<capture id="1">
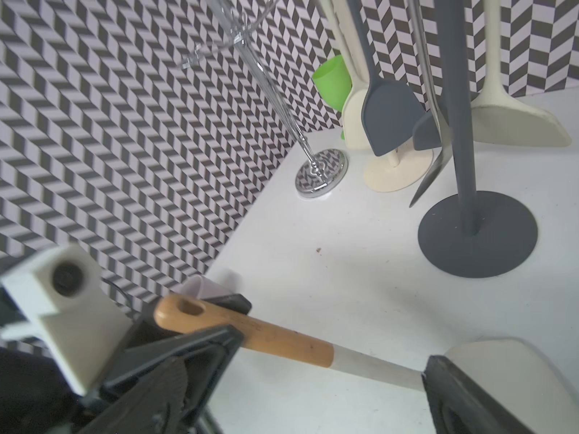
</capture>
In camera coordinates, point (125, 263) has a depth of 22.2 inches.
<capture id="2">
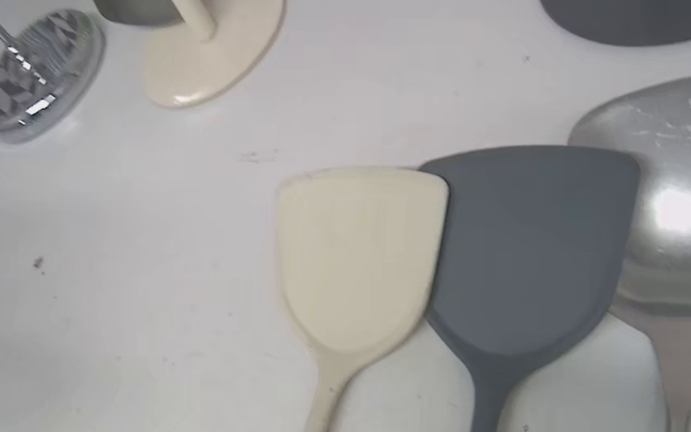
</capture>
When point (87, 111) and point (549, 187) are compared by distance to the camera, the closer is point (549, 187).
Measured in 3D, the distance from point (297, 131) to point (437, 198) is 4.9 inches.
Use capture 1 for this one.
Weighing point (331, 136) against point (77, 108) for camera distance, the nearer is point (77, 108).
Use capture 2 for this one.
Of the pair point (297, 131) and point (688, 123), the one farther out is point (297, 131).
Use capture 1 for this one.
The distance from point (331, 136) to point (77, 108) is 22.9 inches.
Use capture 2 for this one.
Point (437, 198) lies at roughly 11.4 inches from the camera.
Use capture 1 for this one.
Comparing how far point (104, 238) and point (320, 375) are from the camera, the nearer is point (320, 375).
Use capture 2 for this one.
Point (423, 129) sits 13.6 inches from the camera.
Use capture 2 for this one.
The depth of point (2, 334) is 13.9 inches.
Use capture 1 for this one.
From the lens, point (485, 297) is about 11.5 inches away.
